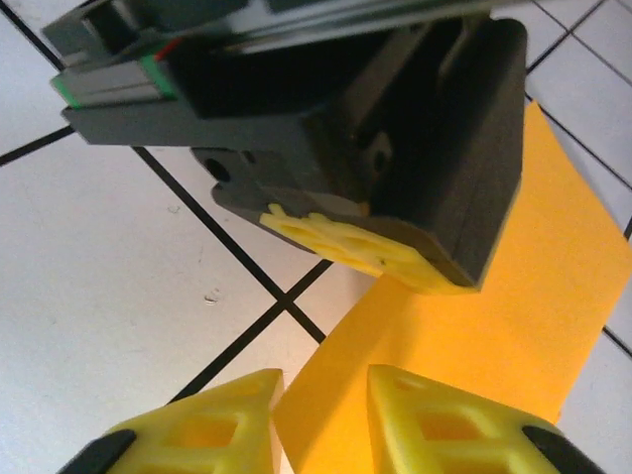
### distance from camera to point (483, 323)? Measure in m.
I'd estimate 0.158 metres.

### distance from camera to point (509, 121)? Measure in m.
I'd estimate 0.079 metres.

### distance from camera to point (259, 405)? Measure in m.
I'd estimate 0.072 metres.

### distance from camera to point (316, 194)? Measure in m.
I'd estimate 0.061 metres.

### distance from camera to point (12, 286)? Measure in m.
I'd estimate 0.118 metres.

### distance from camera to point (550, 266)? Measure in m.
I'd estimate 0.182 metres.

